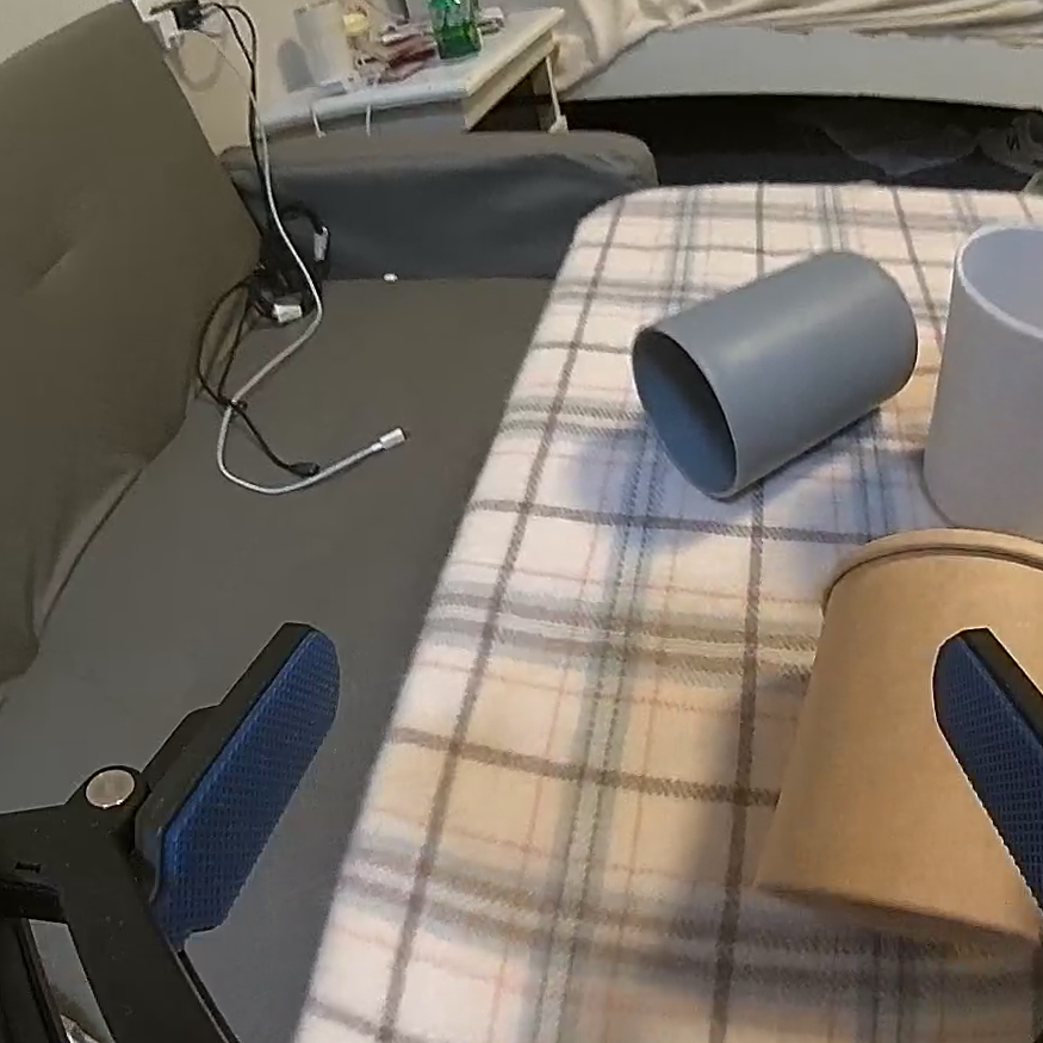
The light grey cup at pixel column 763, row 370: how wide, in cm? Something like 6.5 cm.
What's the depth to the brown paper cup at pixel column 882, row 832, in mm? The depth is 126 mm.
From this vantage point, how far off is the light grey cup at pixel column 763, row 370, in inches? Approximately 10.0 in.
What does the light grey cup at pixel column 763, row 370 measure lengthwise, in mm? 116 mm end to end.
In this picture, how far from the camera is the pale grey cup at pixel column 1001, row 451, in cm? Estimated at 22.2 cm.
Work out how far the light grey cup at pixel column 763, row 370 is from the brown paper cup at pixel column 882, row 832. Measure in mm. approx 163 mm
